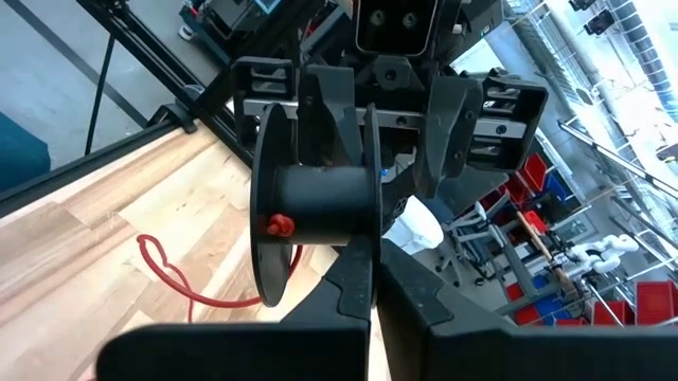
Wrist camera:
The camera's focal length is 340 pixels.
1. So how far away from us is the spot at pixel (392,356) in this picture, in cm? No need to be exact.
8 cm
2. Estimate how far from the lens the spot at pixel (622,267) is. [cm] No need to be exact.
293 cm
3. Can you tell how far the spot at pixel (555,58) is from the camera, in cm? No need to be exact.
422 cm
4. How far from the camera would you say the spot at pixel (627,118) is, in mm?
4010 mm
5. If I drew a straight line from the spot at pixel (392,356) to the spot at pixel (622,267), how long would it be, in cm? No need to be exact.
379 cm
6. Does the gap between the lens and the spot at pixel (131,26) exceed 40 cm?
Yes
